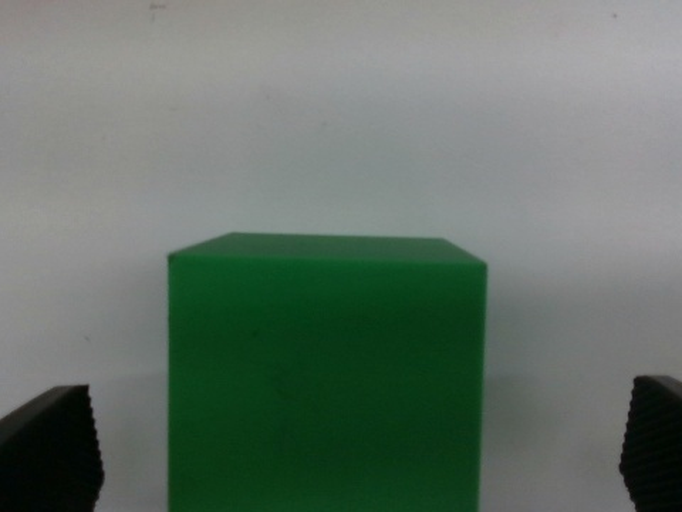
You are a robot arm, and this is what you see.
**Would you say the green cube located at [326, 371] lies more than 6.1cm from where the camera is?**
yep

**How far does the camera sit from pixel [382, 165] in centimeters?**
15.8

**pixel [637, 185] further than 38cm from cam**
nope

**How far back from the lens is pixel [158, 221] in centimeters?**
16.0

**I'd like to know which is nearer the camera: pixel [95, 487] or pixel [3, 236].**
pixel [95, 487]

